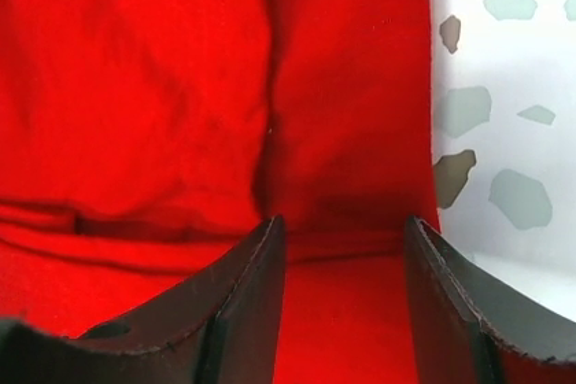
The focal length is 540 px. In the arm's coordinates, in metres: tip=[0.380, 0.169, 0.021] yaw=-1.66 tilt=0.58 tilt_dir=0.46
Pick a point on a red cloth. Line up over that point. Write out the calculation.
Red cloth: pixel (128, 0)
Where the gripper would land: (349, 223)
Gap right in the picture ≈ -0.063 m
Gap up in the picture ≈ 0.060 m
Picture right, in the arm's axes = (cos(yaw), sin(yaw)) = (cos(-1.66), sin(-1.66)) = (-0.089, -0.996)
Picture up, in the arm's axes = (-sin(yaw), cos(yaw)) = (0.996, -0.089)
Move = gap right × picture right + gap up × picture up = -0.063 × (-0.089, -0.996) + 0.060 × (0.996, -0.089) = (0.065, 0.057) m
New position = tip + move = (0.380, 0.169) + (0.065, 0.057) = (0.445, 0.226) m
Length of the move = √(0.065² + 0.057²) = 0.086 m
Lined up before moving (within 0.02 m)? 0.086 ≥ 0.02, so no
